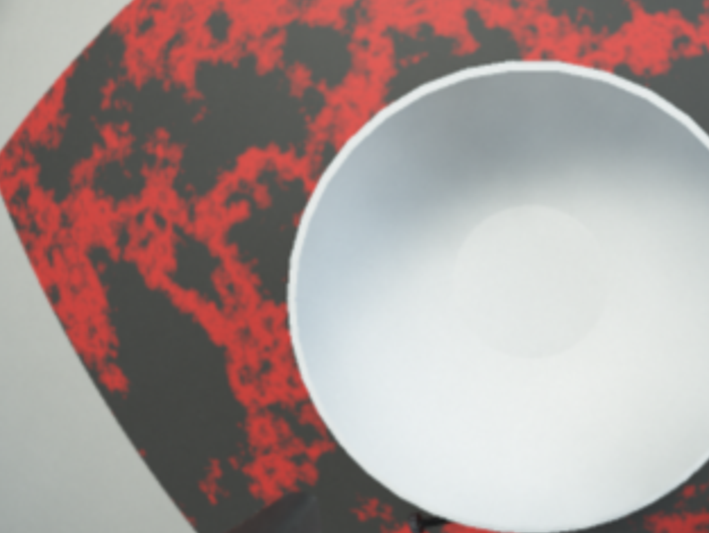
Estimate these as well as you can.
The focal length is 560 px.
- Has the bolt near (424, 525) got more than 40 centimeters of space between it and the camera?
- No.
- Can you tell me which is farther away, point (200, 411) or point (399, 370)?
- Point (200, 411).
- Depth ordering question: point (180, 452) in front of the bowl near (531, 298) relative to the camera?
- No.
